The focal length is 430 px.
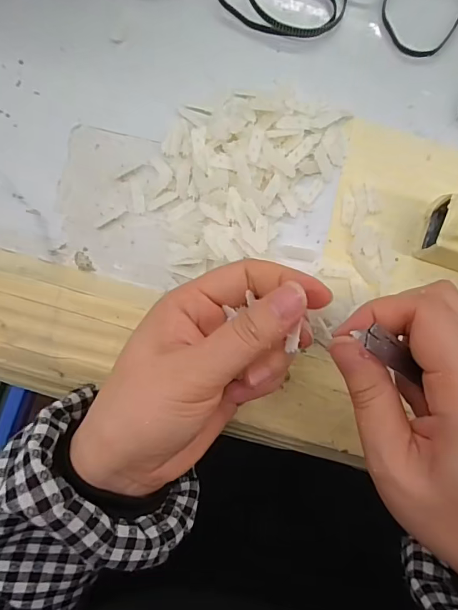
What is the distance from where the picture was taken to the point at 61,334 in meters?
0.252

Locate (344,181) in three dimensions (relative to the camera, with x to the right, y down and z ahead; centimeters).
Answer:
(7.0, -7.4, 25.8)

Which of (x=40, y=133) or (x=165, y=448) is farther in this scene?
(x=40, y=133)

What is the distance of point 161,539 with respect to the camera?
20.0 cm

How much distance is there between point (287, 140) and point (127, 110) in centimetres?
9.9

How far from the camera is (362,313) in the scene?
17.9 cm

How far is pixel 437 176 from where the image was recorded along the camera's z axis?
0.840 ft

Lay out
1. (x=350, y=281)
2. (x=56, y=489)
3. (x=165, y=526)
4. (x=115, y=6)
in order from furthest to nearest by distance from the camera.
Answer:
1. (x=115, y=6)
2. (x=350, y=281)
3. (x=165, y=526)
4. (x=56, y=489)

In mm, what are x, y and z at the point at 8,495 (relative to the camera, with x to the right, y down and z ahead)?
(-89, 77, 174)

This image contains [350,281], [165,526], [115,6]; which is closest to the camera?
[165,526]

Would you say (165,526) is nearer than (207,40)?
Yes

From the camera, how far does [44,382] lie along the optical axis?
25.6cm

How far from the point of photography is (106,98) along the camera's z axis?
27.1 cm

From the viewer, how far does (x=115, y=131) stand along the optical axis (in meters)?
0.268

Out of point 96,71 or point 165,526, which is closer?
point 165,526

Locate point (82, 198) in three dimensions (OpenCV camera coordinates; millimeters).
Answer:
(-87, -62, 266)

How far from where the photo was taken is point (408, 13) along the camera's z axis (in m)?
0.264

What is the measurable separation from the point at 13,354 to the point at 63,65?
176 millimetres

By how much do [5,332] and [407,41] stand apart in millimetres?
296

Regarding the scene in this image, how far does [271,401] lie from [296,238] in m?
0.098

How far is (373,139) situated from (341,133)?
0.067 feet

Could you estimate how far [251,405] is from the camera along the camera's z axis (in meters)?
0.250

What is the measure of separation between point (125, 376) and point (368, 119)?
0.209 meters
